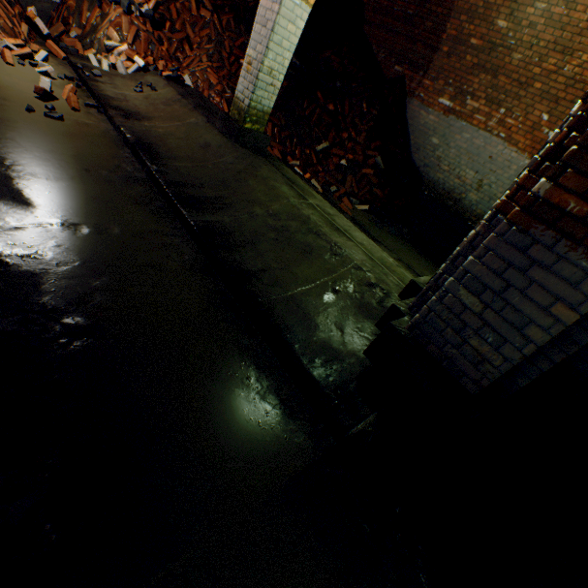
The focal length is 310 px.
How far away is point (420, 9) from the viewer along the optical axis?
7.00 meters

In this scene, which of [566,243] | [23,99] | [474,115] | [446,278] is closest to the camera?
[566,243]

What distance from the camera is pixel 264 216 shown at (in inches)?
145

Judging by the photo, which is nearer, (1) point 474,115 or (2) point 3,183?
(2) point 3,183

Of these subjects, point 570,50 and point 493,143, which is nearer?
point 570,50

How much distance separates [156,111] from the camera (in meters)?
5.04

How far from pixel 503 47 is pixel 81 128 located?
7645 millimetres

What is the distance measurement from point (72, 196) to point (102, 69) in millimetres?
4622

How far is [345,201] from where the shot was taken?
21.5 ft

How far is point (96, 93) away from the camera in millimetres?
4772

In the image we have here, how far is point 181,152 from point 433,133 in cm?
611

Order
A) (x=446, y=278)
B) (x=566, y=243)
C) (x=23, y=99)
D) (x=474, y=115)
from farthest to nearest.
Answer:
(x=474, y=115)
(x=23, y=99)
(x=446, y=278)
(x=566, y=243)

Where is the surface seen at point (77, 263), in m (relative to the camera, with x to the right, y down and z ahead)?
(-1.61, -0.23, 2.30)

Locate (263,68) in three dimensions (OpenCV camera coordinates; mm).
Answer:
(-428, -3103, 4263)

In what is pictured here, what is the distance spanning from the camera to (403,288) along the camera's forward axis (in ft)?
11.0

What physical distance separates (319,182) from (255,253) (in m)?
4.15

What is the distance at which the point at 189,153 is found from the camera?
4.36 m

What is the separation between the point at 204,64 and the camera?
6.53m

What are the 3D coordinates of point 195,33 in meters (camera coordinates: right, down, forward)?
(-2.19, -5.77, 6.86)

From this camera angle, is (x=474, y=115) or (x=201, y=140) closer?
(x=201, y=140)

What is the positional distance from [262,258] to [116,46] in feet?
20.1

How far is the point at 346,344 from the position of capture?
8.76 feet

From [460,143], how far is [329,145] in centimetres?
295
